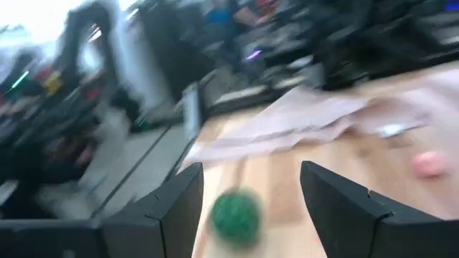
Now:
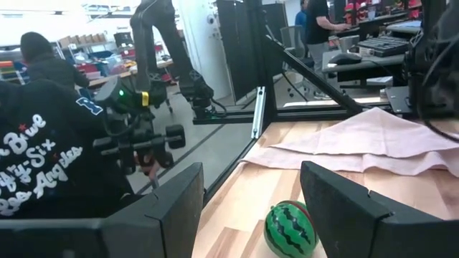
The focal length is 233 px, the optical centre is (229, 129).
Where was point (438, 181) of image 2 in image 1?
[352, 140]
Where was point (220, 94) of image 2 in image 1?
[155, 102]
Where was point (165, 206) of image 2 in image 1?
on the gripper
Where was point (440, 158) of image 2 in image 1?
[351, 120]
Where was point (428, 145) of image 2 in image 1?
[340, 112]
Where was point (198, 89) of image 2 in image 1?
[129, 101]
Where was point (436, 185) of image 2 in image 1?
[351, 144]
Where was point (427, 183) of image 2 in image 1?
[344, 144]
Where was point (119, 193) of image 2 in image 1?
hidden
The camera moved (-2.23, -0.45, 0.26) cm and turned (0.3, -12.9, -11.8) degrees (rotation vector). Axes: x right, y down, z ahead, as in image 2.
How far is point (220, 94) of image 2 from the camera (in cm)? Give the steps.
Same point in image 1: (155, 102)
Lens distortion: small
Corrected for the turn = (155, 102) rotated by (-0.3, 12.9, 11.8) degrees = (216, 96)
Disparity in x = 216 - 220 = -4 px, too small to triangulate
Estimated depth ≈ 412.2 cm
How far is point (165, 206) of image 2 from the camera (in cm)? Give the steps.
Same point in image 1: it moves with the camera, so can't triangulate
Estimated depth ≈ 6.4 cm
